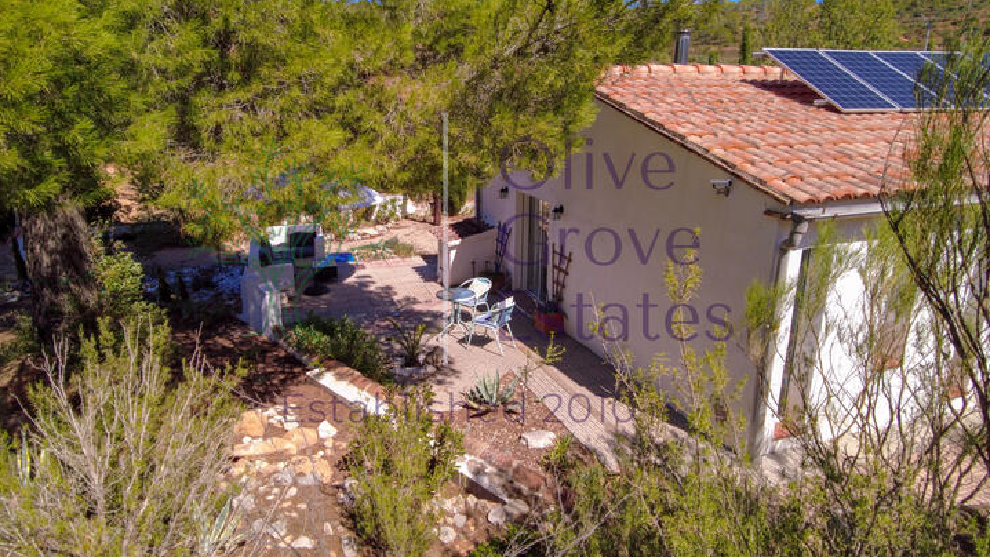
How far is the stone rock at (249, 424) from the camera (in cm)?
559.4
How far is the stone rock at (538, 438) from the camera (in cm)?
605.5
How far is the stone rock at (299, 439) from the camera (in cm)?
545.7
